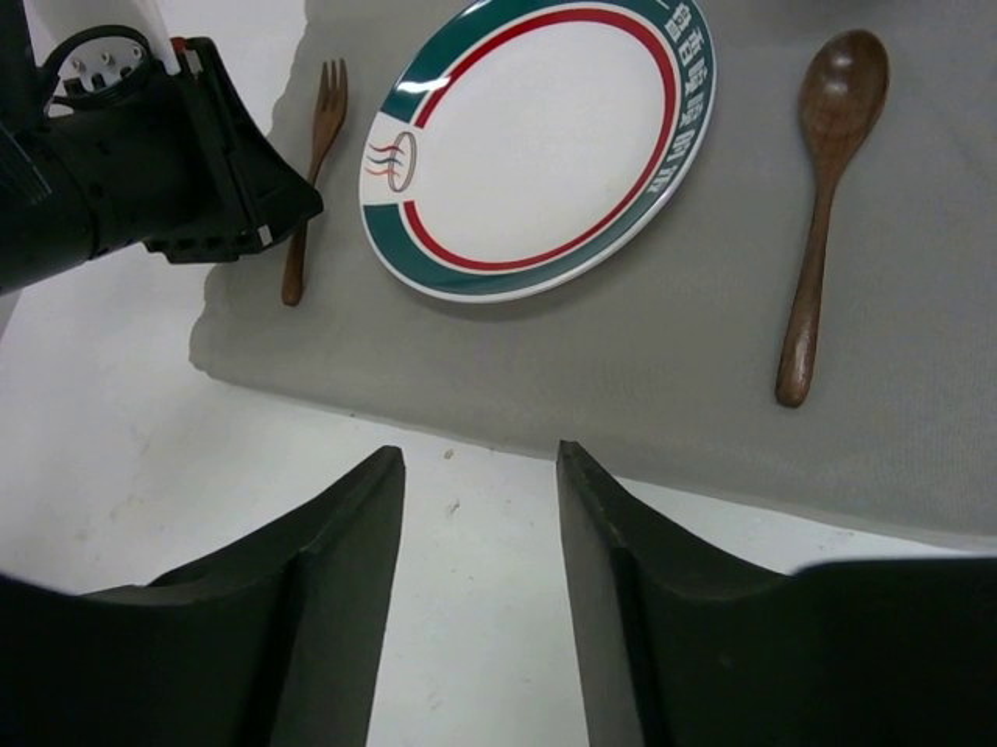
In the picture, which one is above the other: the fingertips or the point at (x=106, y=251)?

The point at (x=106, y=251).

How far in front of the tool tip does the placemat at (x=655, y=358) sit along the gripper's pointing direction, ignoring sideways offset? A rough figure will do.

94 mm.

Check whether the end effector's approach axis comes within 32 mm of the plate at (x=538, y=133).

No.

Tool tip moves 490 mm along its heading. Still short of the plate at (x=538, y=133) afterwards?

No.

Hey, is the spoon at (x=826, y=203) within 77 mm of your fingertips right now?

No.

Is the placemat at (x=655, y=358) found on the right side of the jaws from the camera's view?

Yes.

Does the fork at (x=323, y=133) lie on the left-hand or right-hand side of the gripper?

Left.

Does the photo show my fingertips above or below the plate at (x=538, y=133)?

Below.

